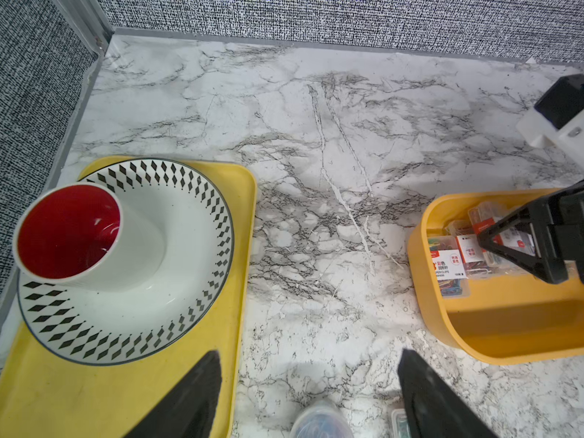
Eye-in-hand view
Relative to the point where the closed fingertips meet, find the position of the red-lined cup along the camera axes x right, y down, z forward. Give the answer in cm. (-22.2, -3.2, 15.0)
